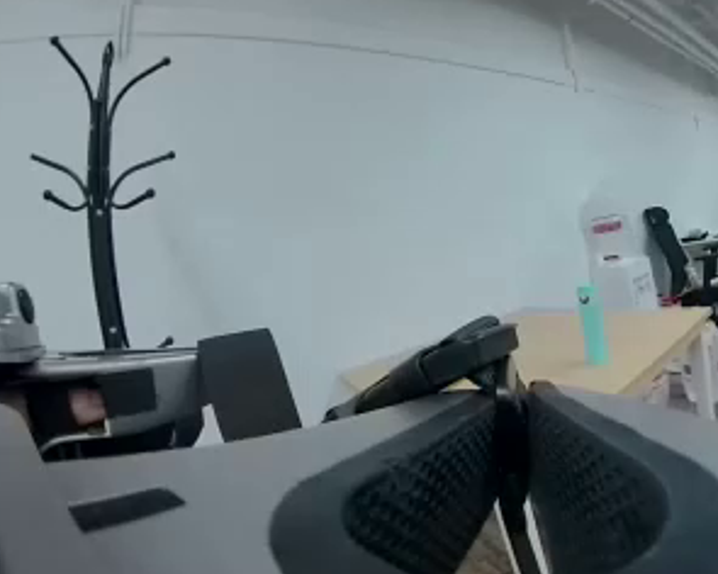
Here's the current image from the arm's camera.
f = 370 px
Who is nearer to the camera, pixel (502, 278) or pixel (585, 473)? Format: JSON

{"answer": "pixel (585, 473)"}

How much extra depth does pixel (677, 20) have over pixel (332, 130) (feet)? Format: JSON

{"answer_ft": 0.9}

quick check: pixel (351, 178) or pixel (595, 261) closer to cam? Format: JSON

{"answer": "pixel (351, 178)"}

What is the distance between pixel (677, 20) and pixel (595, 261), measured point to point (feet)? Format: JSON

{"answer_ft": 8.6}

Estimate depth: pixel (293, 3). In feet, please. Format: JSON

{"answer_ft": 5.2}

